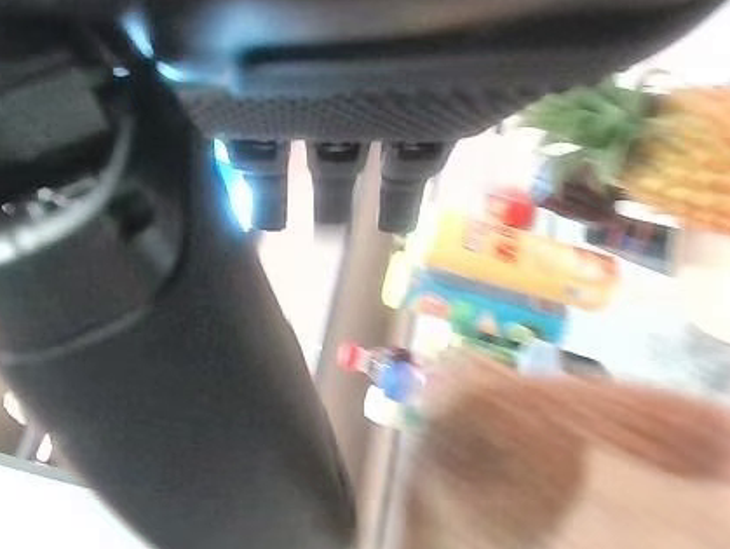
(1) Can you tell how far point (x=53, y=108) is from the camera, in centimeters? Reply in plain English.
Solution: The distance from the camera to point (x=53, y=108) is 5.3cm.
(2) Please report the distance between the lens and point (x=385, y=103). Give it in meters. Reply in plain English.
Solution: The distance between the lens and point (x=385, y=103) is 0.069m.
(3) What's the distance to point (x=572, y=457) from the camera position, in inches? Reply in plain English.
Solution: The camera is separated from point (x=572, y=457) by 5.7in.
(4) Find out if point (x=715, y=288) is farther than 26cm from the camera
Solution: Yep
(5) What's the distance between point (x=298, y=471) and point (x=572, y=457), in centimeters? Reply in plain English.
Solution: The distance of point (x=298, y=471) from point (x=572, y=457) is about 8.1cm.
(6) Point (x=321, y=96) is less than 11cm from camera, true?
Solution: Yep
